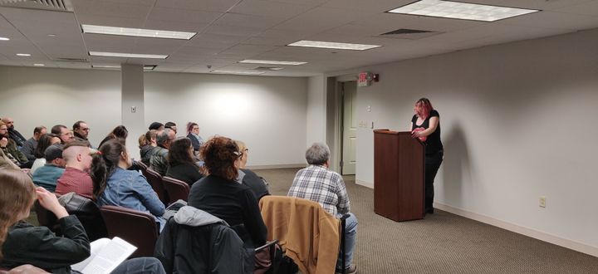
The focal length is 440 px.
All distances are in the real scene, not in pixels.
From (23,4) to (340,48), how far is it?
3.54 metres

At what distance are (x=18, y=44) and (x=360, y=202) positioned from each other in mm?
5108

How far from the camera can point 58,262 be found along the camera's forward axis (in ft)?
5.63

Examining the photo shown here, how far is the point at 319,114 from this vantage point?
9.95 meters

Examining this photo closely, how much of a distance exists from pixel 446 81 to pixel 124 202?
4.68m

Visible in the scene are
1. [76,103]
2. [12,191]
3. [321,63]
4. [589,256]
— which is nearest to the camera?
[12,191]

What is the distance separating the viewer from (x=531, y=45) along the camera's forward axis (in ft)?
15.8

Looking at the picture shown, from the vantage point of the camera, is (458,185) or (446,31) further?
(458,185)

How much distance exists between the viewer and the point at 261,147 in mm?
10508

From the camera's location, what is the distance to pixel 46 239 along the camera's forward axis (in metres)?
1.67

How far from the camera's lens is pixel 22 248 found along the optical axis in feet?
5.34

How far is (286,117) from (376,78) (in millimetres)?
3592

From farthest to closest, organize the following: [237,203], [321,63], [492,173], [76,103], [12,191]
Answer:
[76,103] > [321,63] > [492,173] > [237,203] > [12,191]

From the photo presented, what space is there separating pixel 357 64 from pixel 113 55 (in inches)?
156

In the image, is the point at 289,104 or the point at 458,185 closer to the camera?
the point at 458,185

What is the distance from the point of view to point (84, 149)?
10.0 feet

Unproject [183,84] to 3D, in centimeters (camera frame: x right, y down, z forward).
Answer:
(-258, -118, 975)

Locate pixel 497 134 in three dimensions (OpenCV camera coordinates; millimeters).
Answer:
(2404, -25, 5281)

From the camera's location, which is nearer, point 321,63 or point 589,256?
point 589,256

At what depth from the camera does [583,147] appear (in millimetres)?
4312

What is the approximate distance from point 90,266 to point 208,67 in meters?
6.80

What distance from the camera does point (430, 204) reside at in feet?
19.4

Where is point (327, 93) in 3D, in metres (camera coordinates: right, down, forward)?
(0.61, -0.93, 9.27)
